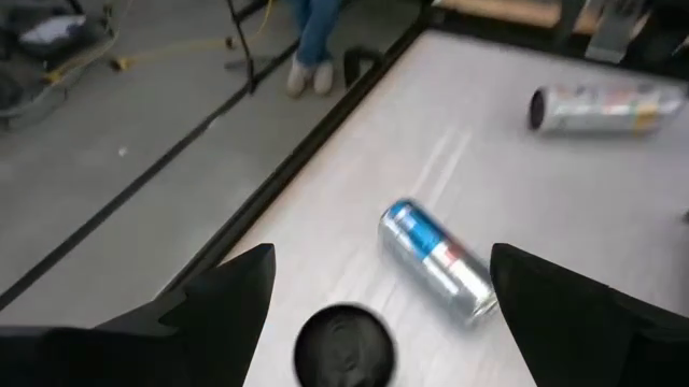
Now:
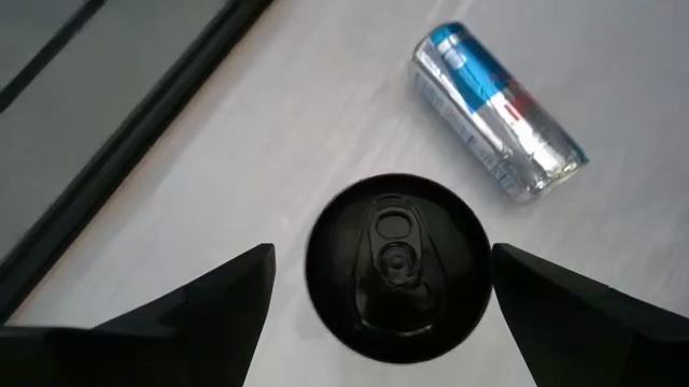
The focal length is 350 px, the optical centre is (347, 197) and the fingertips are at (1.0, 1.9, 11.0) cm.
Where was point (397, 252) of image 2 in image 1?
[341, 349]
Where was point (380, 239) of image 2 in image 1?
[333, 341]
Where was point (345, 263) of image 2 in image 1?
[312, 354]
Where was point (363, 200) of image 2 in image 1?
[326, 320]
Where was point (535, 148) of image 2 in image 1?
[468, 283]
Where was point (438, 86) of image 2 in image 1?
[398, 242]
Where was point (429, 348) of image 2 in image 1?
out of view
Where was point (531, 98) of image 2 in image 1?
[463, 247]
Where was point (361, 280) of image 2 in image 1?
[321, 366]
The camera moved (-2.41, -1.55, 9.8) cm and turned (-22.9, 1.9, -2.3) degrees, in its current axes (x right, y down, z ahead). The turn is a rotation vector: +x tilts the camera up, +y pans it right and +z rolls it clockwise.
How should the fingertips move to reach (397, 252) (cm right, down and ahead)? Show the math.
In image 1: (341, 349)
Lens distortion: small
With the camera's turn undone = (341, 349) rotated by (22.9, -1.9, 2.3) degrees = (327, 200)
Shift in x = 327 − 397 = -70 px
Pixels from centre = 327 − 347 = -20 px
Depth = (focal length × move right − pixels from centre × move ahead) ÷ shift = (350 × (-2.41) − (-20) × 9.8) ÷ (-70) = (-843.5 − (-196)) ÷ (-70) = -647.5 ÷ (-70) = 9.2 cm
Right of the camera = (x − centre x) × depth ÷ focal length = (397 − 347) × 9.2 ÷ 350 = 1.3 cm
Down from the camera = (y − centre y) × depth ÷ focal length = (252 − 197) × 9.2 ÷ 350 = 1.4 cm
From the fingertips = (right, down, depth) − fingertips = (1.3, 1.4, 9.2) − (1.0, 1.9, 11.0) = (0.3, -0.5, -1.8) cm
If I closed now, would that point be between the fingertips? yes
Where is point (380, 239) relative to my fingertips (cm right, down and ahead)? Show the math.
In image 1: (333, 341)
Lens distortion: small
With the camera's turn undone = (333, 341) rotated by (22.9, -1.9, 2.3) degrees = (320, 193)
Shift in x = 320 − 380 = -60 px
Pixels from centre = 320 − 347 = -27 px
Depth = (focal length × move right − pixels from centre × move ahead) ÷ shift = (350 × (-2.41) − (-27) × 9.8) ÷ (-60) = (-843.5 − (-264.6)) ÷ (-60) = -578.9 ÷ (-60) = 9.6 cm
Right of the camera = (x − centre x) × depth ÷ focal length = (380 − 347) × 9.6 ÷ 350 = 0.9 cm
Down from the camera = (y − centre y) × depth ÷ focal length = (239 − 197) × 9.6 ÷ 350 = 1.2 cm
From the fingertips = (right, down, depth) − fingertips = (0.9, 1.2, 9.6) − (1.0, 1.9, 11.0) = (-0.1, -0.7, -1.4) cm
If I closed now, would that point be between the fingertips? maybe
